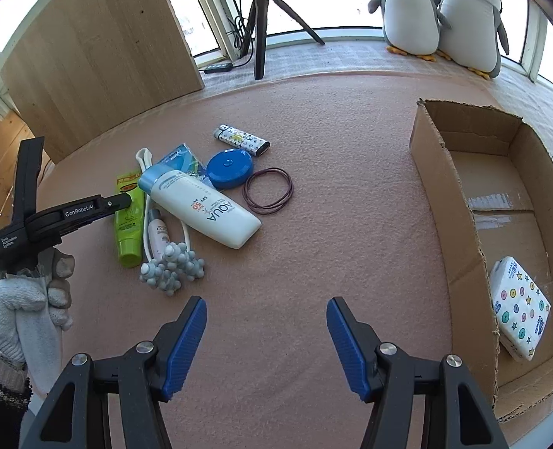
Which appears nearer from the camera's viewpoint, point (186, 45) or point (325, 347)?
point (325, 347)

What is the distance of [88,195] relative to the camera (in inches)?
12.71

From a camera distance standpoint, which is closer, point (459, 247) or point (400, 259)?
point (459, 247)

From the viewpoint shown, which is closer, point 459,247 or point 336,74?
point 459,247

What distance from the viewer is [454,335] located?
12.9 centimetres

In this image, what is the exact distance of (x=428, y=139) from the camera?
0.163 meters

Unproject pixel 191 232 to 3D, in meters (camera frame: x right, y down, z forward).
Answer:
(-0.085, 0.008, 0.229)

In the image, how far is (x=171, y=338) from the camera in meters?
0.075

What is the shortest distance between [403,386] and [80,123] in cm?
69.2

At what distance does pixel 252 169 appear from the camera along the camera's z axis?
0.246 metres

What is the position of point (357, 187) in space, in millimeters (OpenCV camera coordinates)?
(76, -35, 213)

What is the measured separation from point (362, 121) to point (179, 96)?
1.142 ft

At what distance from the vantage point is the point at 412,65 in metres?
0.315

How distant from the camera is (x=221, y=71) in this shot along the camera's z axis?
411mm

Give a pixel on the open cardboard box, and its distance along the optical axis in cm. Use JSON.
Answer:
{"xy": [446, 194], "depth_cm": 14.7}

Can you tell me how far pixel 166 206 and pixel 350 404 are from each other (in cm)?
23.4

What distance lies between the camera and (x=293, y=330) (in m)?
0.166

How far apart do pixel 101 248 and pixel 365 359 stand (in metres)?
0.322
